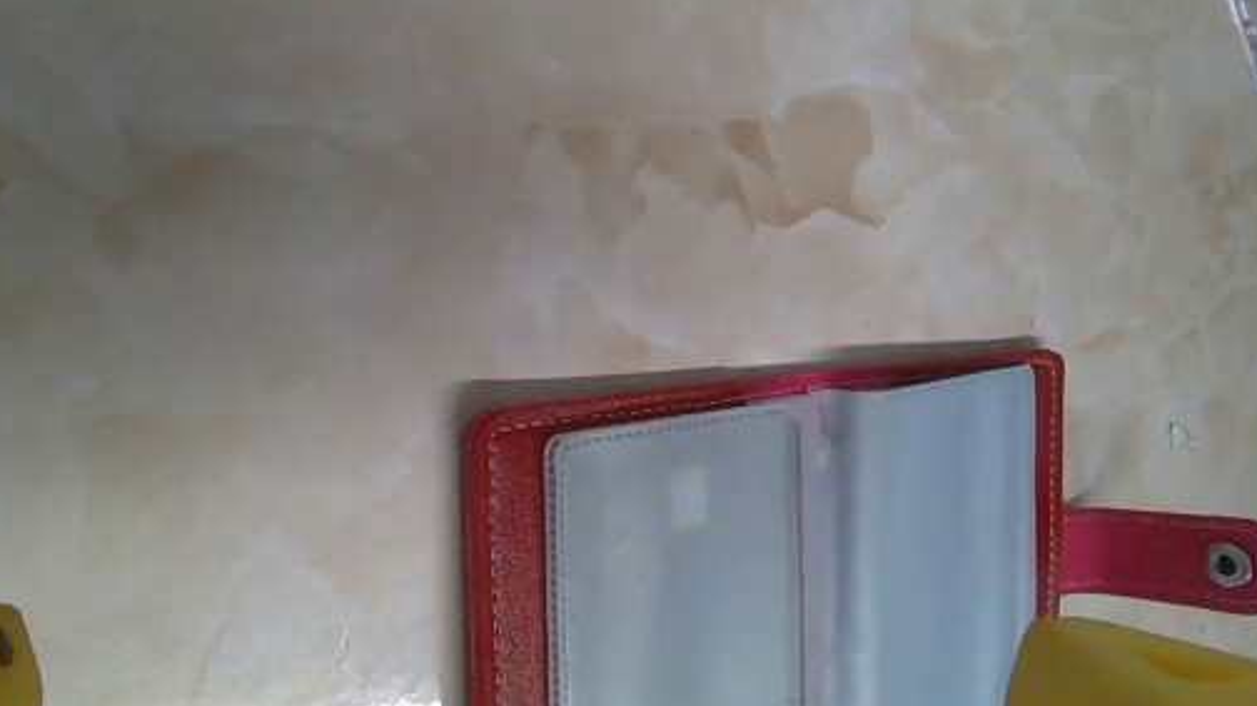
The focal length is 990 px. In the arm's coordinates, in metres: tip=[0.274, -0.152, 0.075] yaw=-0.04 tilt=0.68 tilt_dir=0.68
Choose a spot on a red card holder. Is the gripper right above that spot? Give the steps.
Red card holder: pixel (1210, 562)
Spot straight below the gripper: (302, 518)
Offset right in the picture ≈ 0.197 m
Offset up in the picture ≈ -0.026 m
Picture right, in the arm's axes = (cos(yaw), sin(yaw)) = (cos(-0.04), sin(-0.04)) = (0.999, -0.040)
Picture up, in the arm's axes = (-sin(yaw), cos(yaw)) = (0.040, 0.999)
Move = offset right * picture right + offset up * picture up = 0.197 * (0.999, -0.040) + (-0.026) * (0.040, 0.999) = (0.196, -0.034) m
Target = tip + move = (0.274, -0.152) + (0.196, -0.034) = (0.470, -0.186) m
Distance to move = sqrt(0.196^2 + (-0.034)^2) = 0.199 m
Lined up (within 0.02 m)? 0.199 >= 0.02, so no
